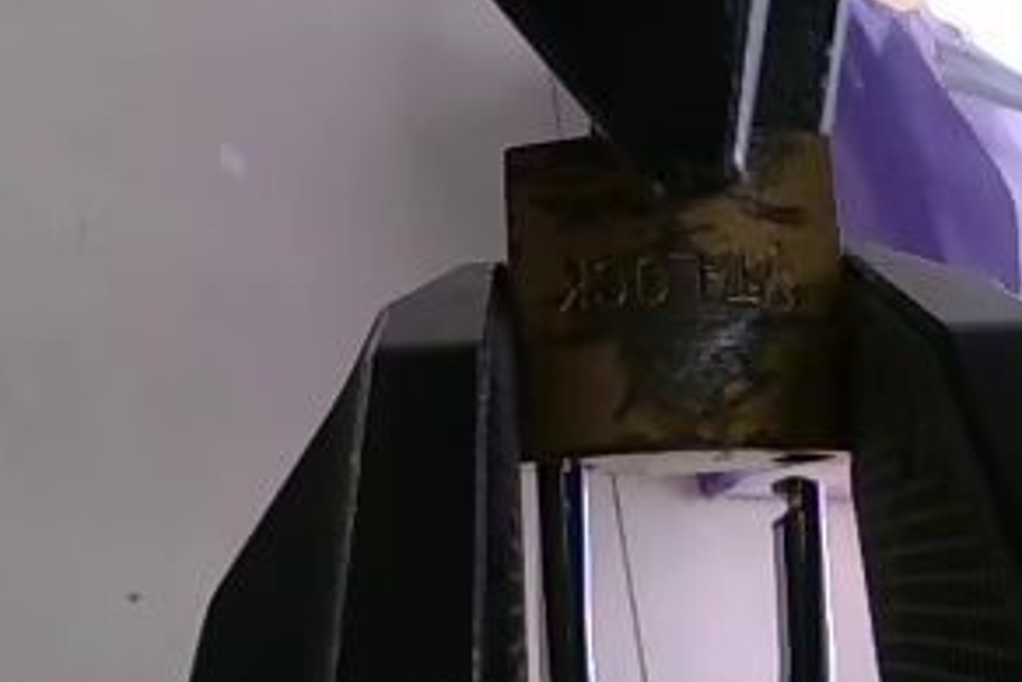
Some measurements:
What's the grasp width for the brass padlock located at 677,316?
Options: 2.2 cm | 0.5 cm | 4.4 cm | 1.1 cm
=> 2.2 cm
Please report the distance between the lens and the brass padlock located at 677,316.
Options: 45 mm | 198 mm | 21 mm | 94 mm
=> 94 mm
